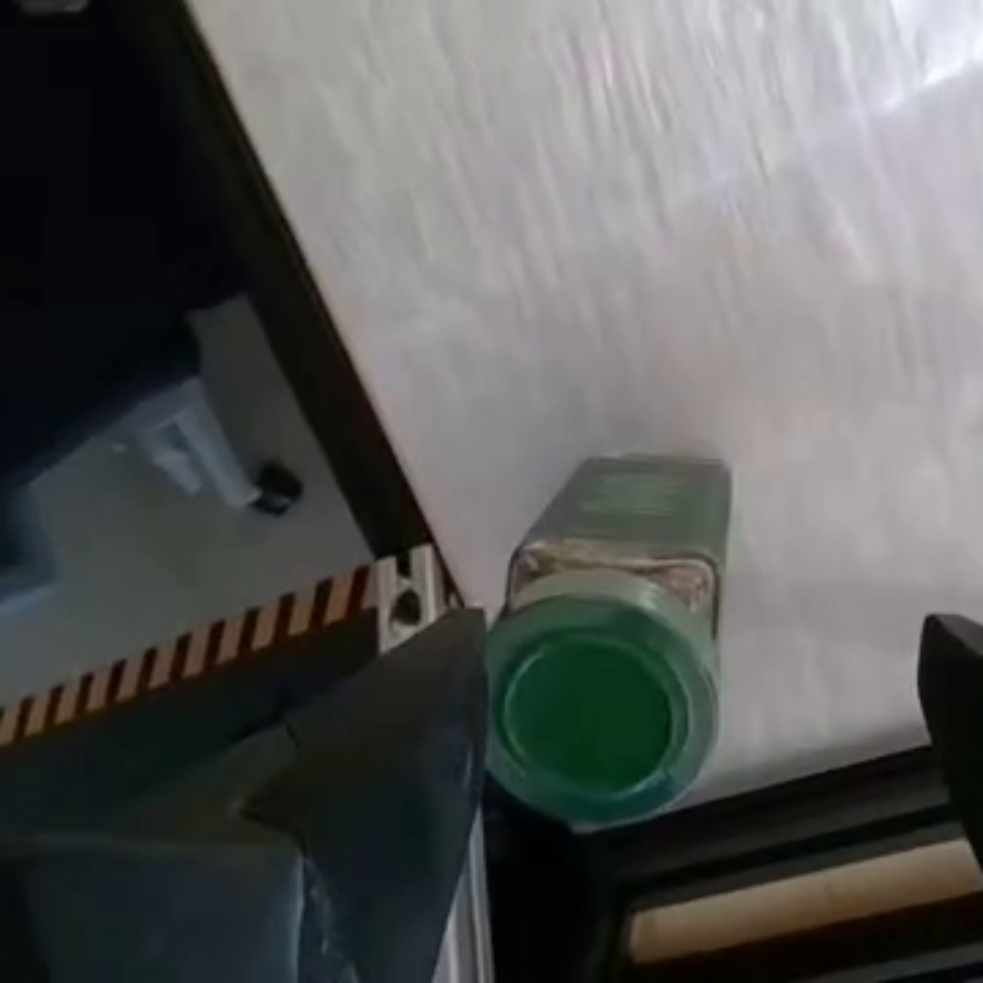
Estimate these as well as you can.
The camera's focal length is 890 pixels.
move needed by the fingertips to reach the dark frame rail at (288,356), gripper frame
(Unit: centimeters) Left 10.6 centimeters, then up 0.4 centimeters, then forward 15.6 centimeters.
